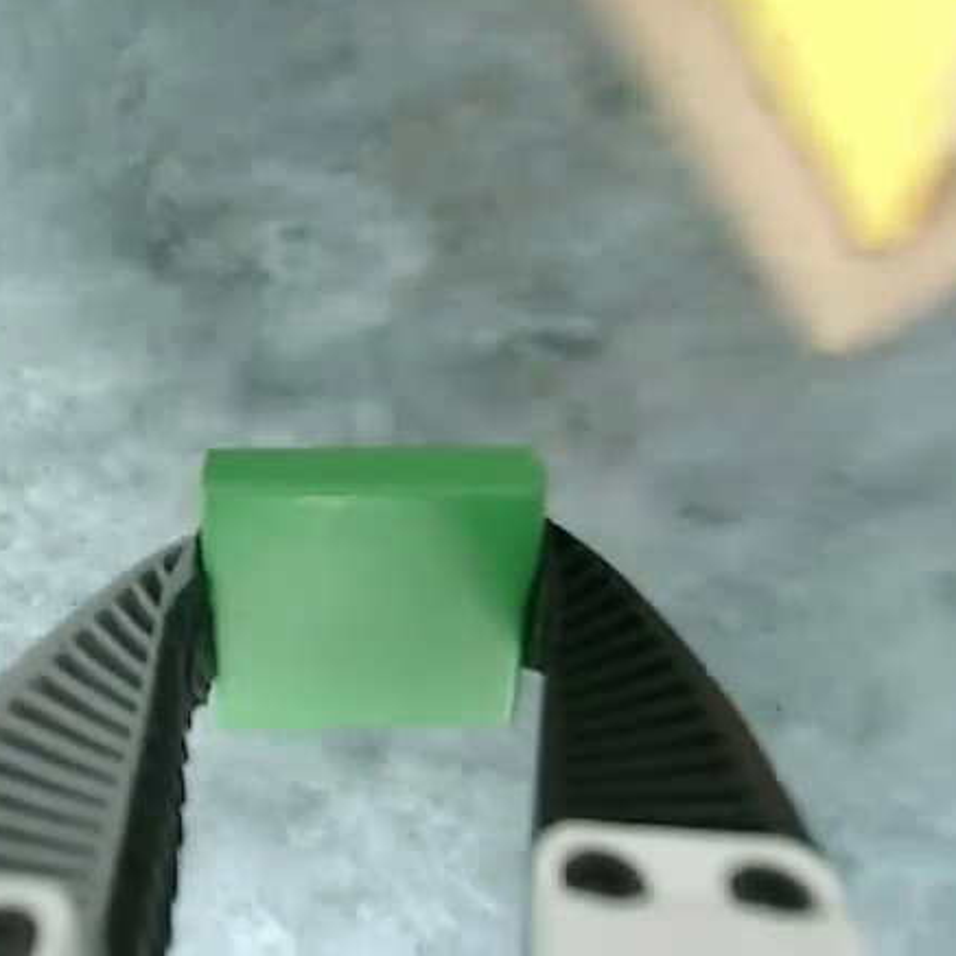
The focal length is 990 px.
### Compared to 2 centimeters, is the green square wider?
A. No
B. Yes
B

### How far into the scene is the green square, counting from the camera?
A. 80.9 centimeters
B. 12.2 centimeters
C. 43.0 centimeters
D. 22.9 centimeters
B

